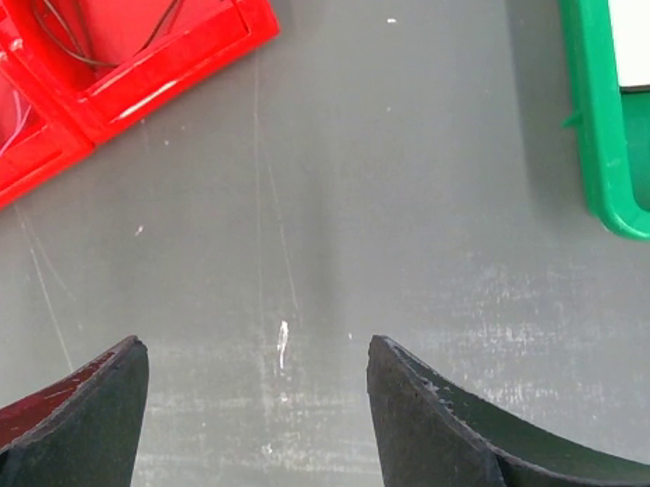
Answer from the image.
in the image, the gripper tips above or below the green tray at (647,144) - below
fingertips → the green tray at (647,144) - 9.7 inches
